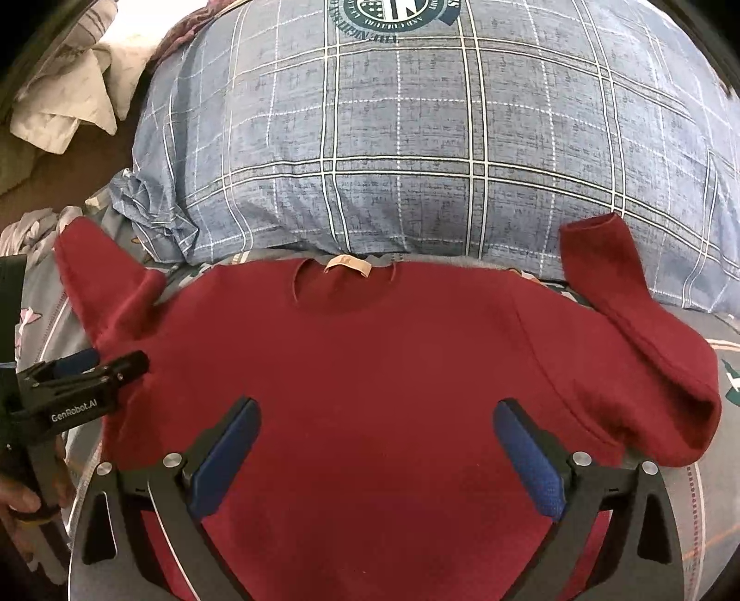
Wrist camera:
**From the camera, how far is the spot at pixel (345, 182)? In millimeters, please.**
266

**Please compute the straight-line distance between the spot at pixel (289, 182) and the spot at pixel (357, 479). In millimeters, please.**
289

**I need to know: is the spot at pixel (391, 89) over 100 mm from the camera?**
yes

